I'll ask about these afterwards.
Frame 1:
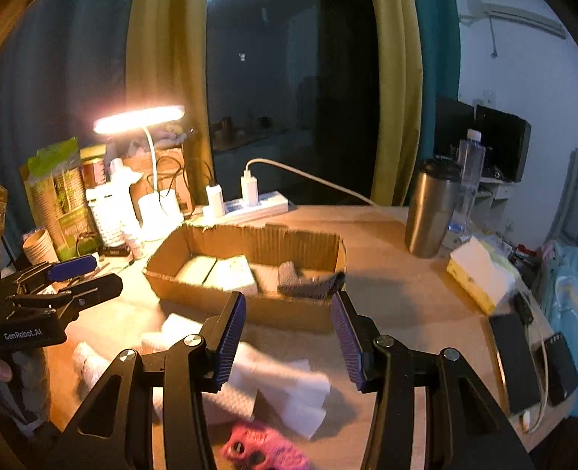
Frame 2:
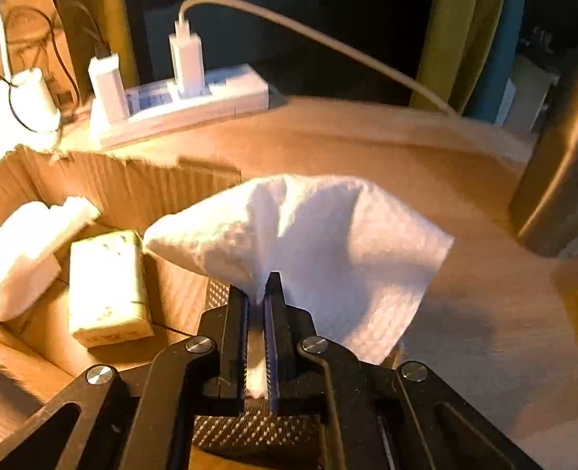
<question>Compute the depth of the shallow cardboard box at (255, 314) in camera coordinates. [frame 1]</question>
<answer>25.9 cm.</answer>
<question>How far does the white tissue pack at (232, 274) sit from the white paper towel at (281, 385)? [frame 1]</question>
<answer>17.5 cm.</answer>
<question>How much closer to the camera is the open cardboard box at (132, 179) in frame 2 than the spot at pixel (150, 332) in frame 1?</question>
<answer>8.6 cm.</answer>
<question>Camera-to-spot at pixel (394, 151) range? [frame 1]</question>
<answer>82.1 cm.</answer>
